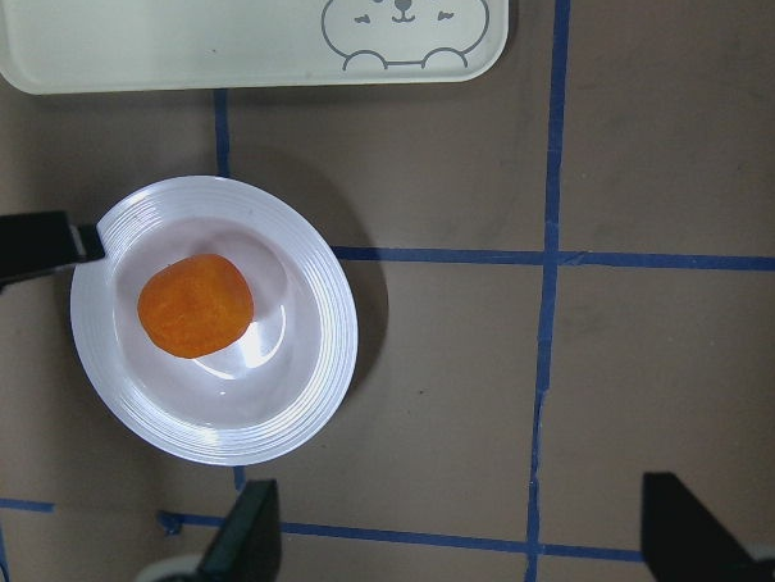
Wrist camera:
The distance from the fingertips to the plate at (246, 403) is 34.6 centimeters.
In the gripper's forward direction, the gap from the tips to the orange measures 24.3 centimeters.
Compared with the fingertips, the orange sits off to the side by 15.9 centimeters left.
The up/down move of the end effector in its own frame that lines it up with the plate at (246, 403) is 7.9 centimeters down.
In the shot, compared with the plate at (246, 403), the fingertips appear lower.
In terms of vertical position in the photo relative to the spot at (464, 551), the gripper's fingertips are further up.
